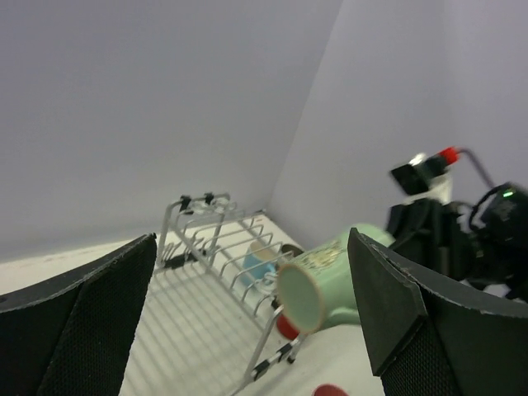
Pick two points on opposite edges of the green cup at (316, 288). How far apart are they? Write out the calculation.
Physical span ≈ 7.4 cm
Edge pixels: (312, 250), (321, 329)
Span in pixels = sqrt((321 - 312)^2 + (329 - 250)^2) = 80 px
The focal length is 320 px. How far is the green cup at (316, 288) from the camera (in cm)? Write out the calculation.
Distance = focal length * physical span / span in pixels = 320 * 7.4 / 80 = 29.6 cm
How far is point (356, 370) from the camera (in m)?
0.714
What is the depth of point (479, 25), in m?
0.718
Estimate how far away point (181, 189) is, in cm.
91.9
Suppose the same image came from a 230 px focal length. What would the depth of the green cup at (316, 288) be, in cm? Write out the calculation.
Distance = focal length * physical span / span in pixels = 230 * 7.4 / 80 = 21.3 cm
